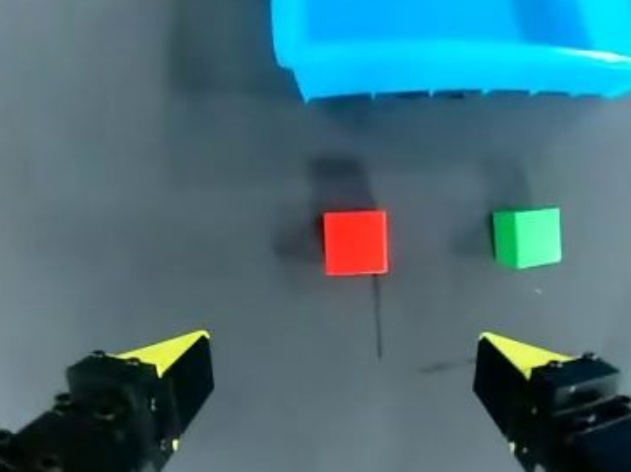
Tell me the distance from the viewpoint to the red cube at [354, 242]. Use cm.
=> I'd say 17.1 cm.
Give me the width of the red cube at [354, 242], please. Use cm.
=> Just about 3.0 cm.
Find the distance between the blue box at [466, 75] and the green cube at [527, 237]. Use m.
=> It's about 0.089 m.
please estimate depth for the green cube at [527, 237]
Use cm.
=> Estimated at 17.2 cm.
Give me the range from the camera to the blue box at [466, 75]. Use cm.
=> Somewhere near 17.0 cm.
